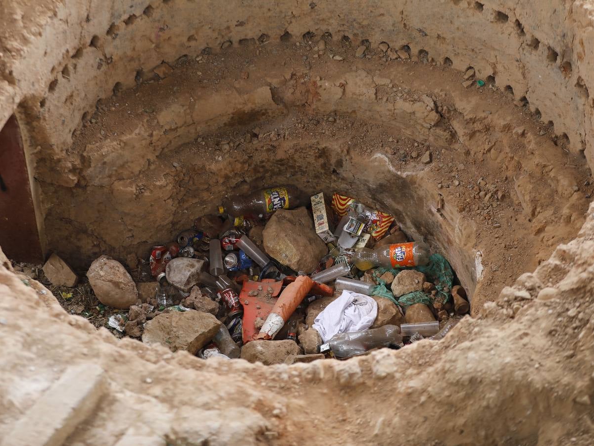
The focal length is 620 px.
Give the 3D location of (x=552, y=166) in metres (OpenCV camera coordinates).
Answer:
(1.63, -0.36, 3.94)

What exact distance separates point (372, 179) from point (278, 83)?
41.4 inches

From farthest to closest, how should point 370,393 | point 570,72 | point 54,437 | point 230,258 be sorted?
point 230,258 > point 570,72 > point 370,393 > point 54,437

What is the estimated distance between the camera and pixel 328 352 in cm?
448

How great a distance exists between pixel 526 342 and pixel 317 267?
2813mm

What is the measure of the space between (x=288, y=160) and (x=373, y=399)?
9.19ft

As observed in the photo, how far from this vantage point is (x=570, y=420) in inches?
92.2

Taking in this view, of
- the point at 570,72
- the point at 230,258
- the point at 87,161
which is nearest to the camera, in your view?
the point at 570,72

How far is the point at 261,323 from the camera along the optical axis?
15.3 ft

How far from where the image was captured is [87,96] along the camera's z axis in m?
4.33

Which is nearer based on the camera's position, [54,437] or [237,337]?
[54,437]

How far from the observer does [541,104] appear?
4.09 meters

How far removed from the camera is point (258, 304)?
15.9 ft

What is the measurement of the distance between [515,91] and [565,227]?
106 centimetres

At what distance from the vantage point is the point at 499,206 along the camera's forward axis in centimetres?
425

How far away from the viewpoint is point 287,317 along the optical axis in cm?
468

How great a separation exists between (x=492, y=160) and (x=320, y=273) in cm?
165

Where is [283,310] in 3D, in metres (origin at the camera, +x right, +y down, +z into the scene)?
(-0.10, 0.66, 4.65)

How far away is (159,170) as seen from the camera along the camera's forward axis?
477cm

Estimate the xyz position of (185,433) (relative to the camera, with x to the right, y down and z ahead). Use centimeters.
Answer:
(-41, 77, 227)

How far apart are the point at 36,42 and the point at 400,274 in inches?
117

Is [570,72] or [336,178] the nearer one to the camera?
[570,72]

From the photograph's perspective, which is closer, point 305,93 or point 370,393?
point 370,393
